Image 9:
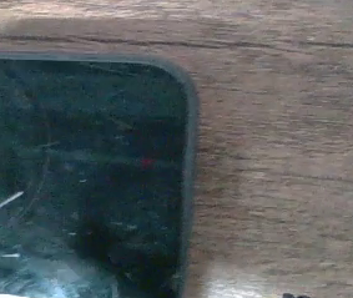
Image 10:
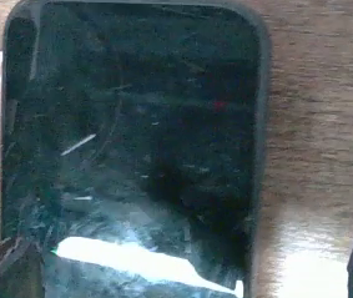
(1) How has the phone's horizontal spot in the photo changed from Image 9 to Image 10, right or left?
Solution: Right.
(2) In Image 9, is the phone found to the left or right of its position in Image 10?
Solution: Left.
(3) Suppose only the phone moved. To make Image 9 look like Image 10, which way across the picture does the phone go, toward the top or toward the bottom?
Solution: Toward the top.
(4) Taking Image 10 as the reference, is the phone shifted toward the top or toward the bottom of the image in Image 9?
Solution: Toward the bottom.
